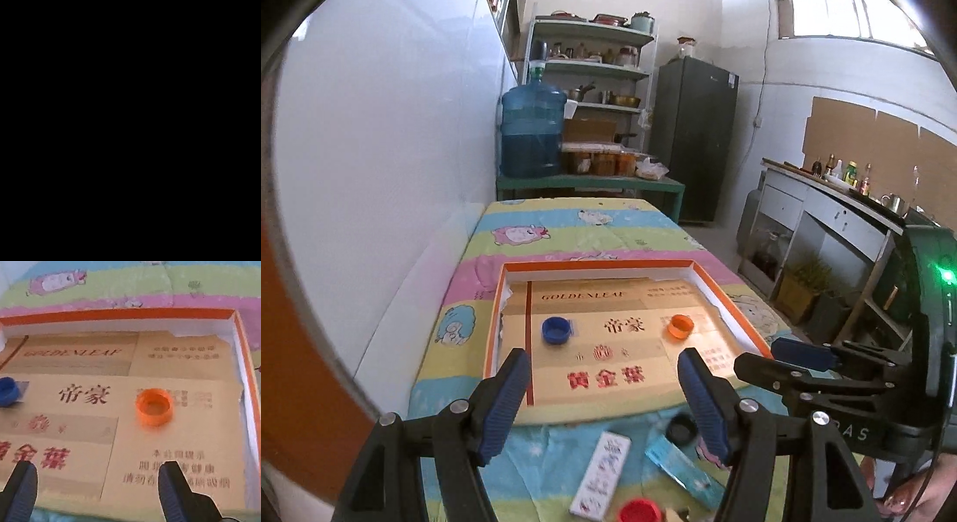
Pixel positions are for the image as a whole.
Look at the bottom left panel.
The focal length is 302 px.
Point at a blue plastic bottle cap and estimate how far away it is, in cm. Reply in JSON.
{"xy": [6, 392], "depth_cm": 28.4}
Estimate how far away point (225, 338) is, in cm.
30.4
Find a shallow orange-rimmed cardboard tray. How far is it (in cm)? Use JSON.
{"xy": [252, 397], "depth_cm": 21.6}
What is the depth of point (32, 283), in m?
0.55
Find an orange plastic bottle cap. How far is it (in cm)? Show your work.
Location: (154, 408)
Edges: (154, 388), (154, 428)
Span in the image = 428 − 388 = 40 px
Physical span ≈ 3.4 cm
Distance = focal length × physical span ÷ span in the image = 302 × 3.4 ÷ 40 = 25.7 cm
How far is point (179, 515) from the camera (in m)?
0.09
